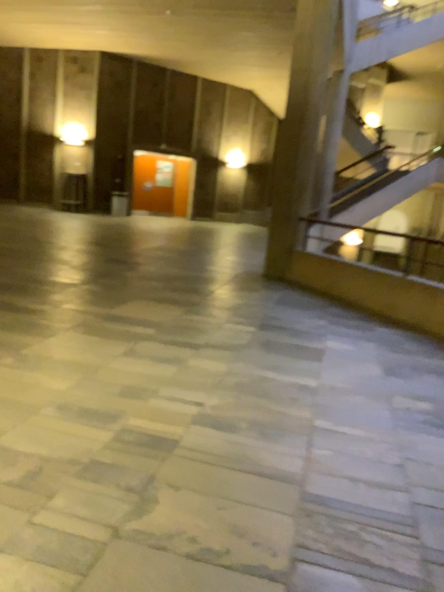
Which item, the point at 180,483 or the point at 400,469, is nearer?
the point at 180,483

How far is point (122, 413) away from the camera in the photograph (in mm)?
2533

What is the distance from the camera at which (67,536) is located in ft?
5.40

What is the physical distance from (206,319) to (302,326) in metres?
0.88

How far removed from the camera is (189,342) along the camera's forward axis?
3740mm

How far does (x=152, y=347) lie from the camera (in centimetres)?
357

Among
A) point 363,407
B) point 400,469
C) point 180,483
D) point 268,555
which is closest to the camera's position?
point 268,555

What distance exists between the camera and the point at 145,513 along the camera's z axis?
179cm

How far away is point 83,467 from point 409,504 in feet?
4.38

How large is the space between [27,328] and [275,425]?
2.15 m

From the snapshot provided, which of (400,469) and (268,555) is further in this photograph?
(400,469)

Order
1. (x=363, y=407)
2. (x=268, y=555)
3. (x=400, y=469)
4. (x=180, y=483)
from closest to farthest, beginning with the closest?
(x=268, y=555) → (x=180, y=483) → (x=400, y=469) → (x=363, y=407)

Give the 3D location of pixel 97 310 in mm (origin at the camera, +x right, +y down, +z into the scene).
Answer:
(-1092, 179, 4375)

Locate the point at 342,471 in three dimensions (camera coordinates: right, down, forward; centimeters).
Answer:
(53, 80, 219)

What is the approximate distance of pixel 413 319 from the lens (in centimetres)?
500

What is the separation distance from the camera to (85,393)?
2736mm

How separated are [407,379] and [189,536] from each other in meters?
2.25

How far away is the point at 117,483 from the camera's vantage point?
1.96m

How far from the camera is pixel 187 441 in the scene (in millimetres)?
2320

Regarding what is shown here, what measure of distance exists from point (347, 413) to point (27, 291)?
3.32m

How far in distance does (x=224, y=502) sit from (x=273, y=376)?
138 cm

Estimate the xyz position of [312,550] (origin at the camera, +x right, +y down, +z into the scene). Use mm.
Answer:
(308, 883, 1683)
